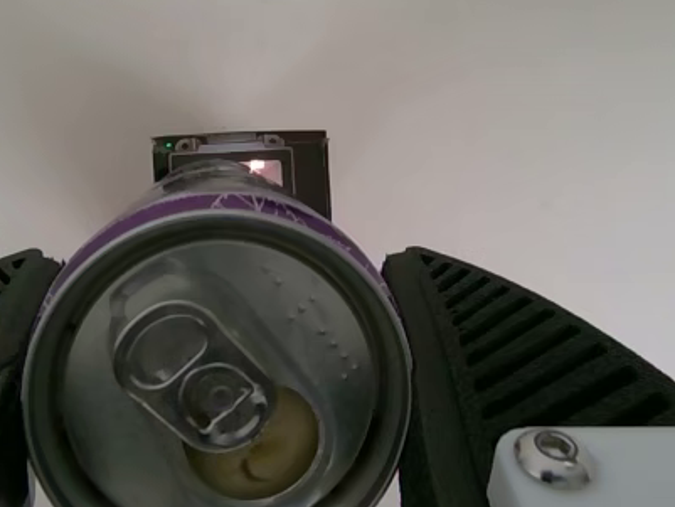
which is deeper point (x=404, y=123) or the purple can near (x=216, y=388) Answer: point (x=404, y=123)
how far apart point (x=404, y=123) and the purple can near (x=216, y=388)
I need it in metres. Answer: 0.197
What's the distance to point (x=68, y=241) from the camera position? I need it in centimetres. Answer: 24.6
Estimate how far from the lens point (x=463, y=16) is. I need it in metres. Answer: 0.270
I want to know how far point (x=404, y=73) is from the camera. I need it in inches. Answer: 10.5
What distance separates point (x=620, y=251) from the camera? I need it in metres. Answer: 0.297
